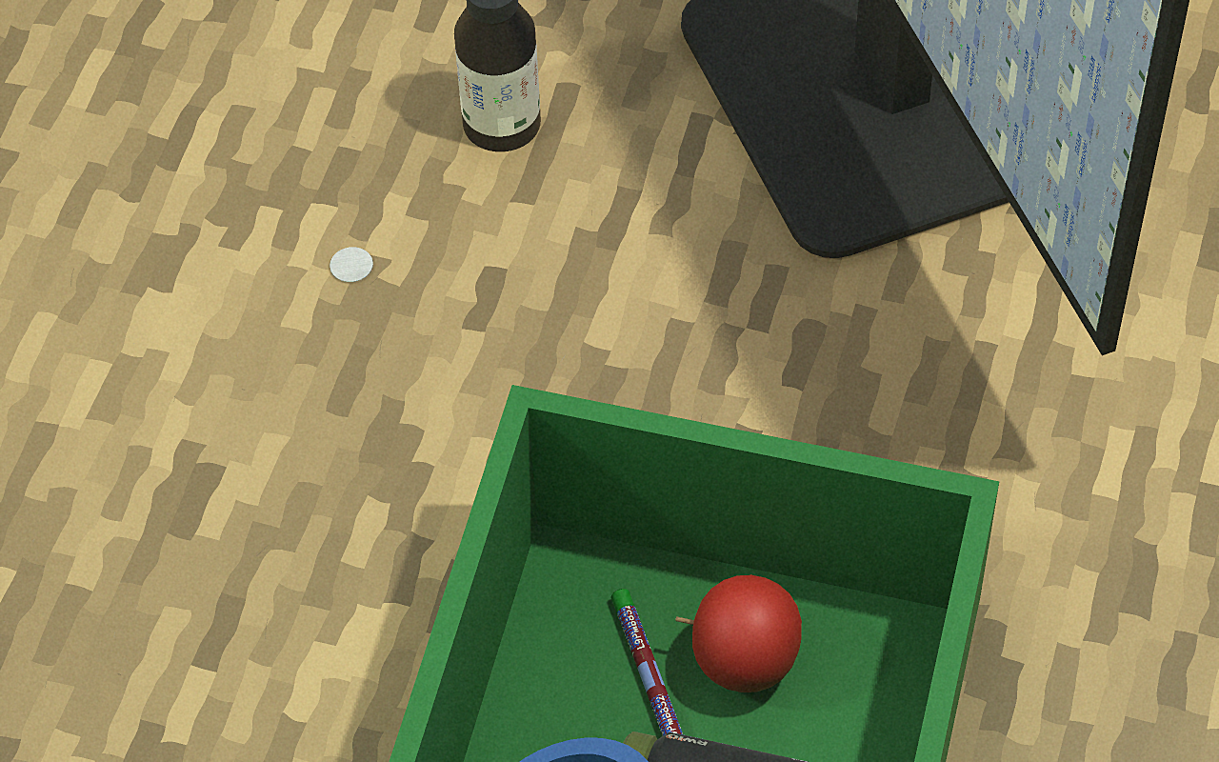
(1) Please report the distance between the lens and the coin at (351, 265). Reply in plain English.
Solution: Approximately 1.76 metres.
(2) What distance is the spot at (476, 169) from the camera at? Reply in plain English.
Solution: Depth: 1.80 metres.
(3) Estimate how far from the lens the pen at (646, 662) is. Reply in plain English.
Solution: 1.59 metres.
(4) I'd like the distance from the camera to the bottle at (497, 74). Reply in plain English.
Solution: 1.75 metres or so.
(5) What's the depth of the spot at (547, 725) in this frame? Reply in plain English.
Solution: I'd estimate 1.58 metres.
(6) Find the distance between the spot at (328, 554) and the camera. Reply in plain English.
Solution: Estimated at 1.65 metres.
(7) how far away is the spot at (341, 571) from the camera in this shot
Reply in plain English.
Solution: Approximately 1.64 metres.
